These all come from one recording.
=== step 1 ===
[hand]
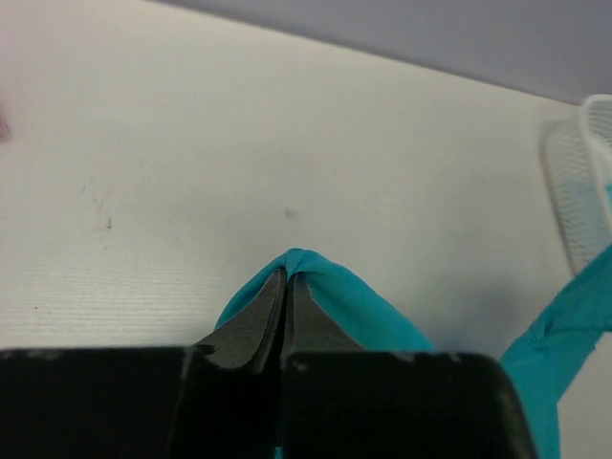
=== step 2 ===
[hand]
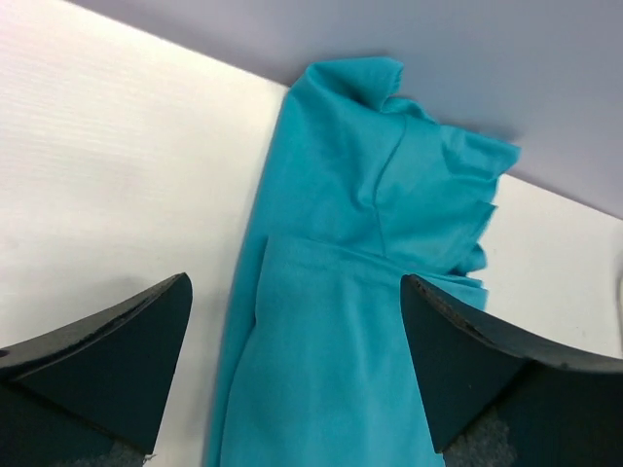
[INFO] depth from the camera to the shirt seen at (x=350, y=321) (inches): 9.8
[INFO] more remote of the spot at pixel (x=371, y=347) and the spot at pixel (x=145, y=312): spot at pixel (x=371, y=347)
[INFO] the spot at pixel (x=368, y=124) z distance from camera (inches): 10.9
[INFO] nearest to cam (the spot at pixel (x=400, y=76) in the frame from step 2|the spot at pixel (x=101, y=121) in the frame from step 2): spot at pixel (x=101, y=121) in the frame from step 2
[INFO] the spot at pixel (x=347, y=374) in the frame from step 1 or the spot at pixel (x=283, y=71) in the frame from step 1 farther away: spot at pixel (x=283, y=71) in the frame from step 1
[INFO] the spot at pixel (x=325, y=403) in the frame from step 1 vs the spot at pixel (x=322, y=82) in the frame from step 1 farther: spot at pixel (x=322, y=82) in the frame from step 1
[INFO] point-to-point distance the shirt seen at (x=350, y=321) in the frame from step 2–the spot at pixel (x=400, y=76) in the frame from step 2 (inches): 6.9
